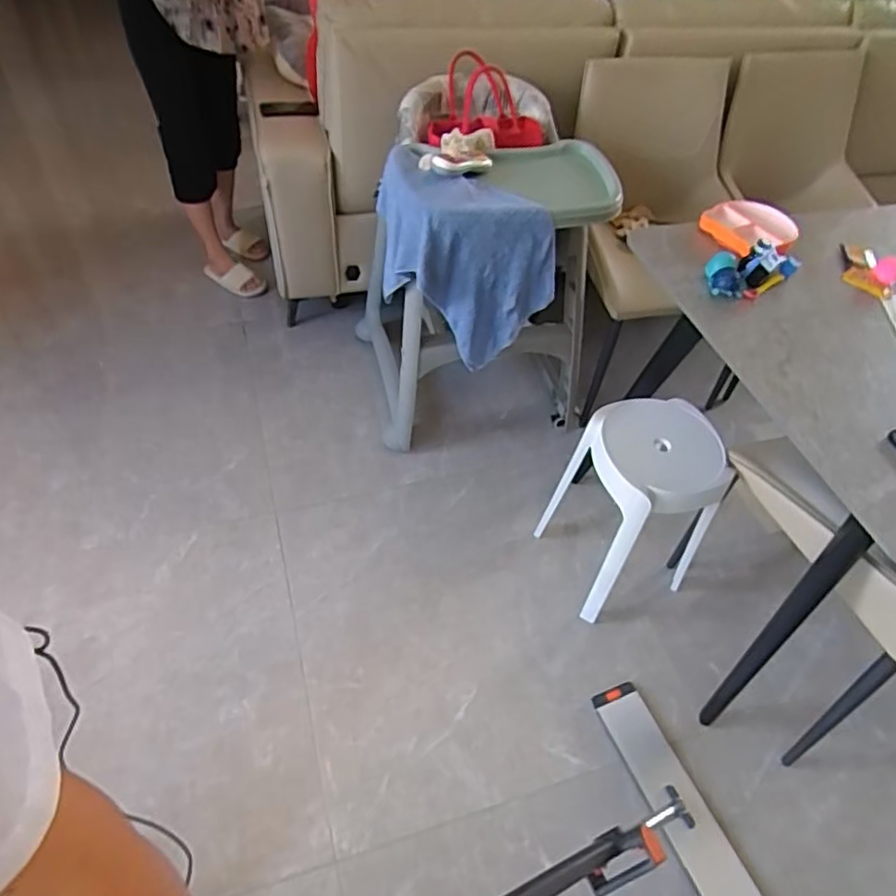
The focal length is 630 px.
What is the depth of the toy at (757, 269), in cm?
114.8
